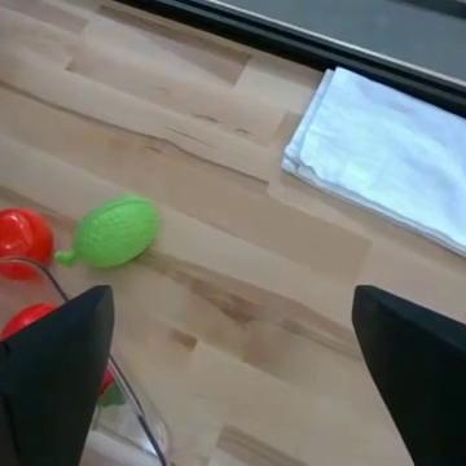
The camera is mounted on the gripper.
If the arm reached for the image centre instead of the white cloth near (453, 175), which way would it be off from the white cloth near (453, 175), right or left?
Left.
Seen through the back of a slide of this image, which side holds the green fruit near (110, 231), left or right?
Right.
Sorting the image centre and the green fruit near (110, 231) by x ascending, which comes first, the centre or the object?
The object.
